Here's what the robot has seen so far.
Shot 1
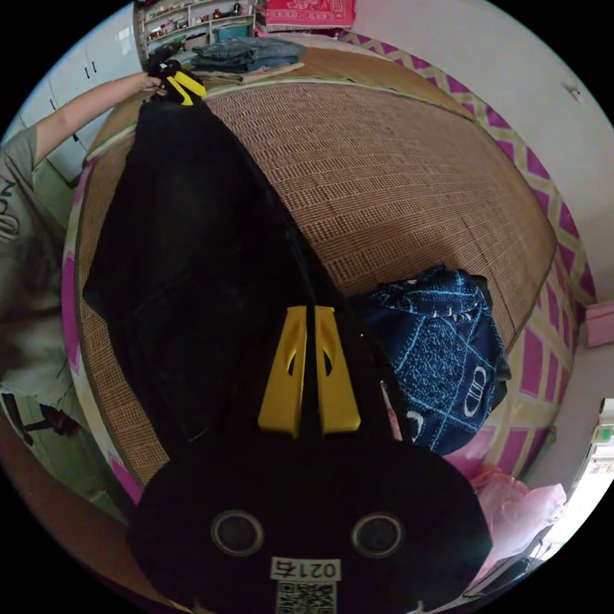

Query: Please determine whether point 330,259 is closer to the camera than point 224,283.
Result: no
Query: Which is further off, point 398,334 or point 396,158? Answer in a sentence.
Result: Comparing point 398,334 with point 396,158, the object at greater depth is point 396,158.
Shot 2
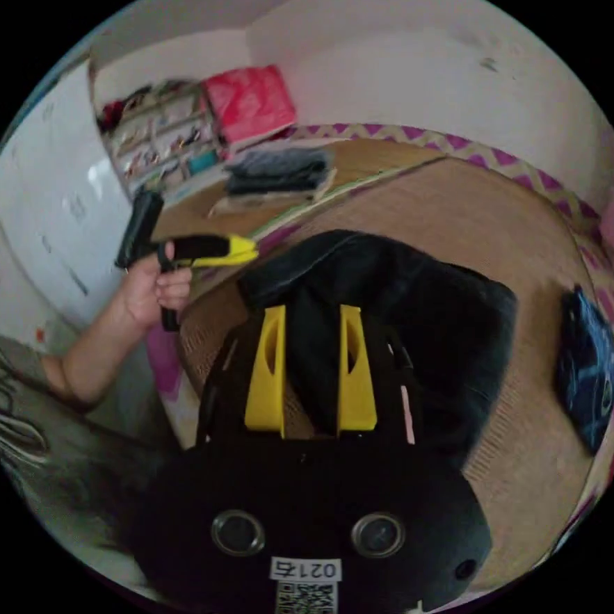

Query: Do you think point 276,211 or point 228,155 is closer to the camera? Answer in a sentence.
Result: Between point 276,211 and point 228,155, the one more in the foreground is point 276,211.
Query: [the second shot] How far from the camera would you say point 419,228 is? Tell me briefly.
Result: The picture puts point 419,228 at a depth of 0.50 metres.
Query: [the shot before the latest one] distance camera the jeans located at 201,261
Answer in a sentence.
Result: The distance between the lens and the jeans located at 201,261 is 0.26 metres.
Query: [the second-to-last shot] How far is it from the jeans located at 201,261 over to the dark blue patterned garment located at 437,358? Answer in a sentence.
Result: Between the jeans located at 201,261 and the dark blue patterned garment located at 437,358, the distance is 0.37 metres.
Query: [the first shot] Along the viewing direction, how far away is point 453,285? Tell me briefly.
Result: In camera coordinates, point 453,285 has a depth of 0.27 metres.
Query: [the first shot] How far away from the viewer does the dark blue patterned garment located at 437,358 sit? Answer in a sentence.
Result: The dark blue patterned garment located at 437,358 is at a depth of 0.24 metres.
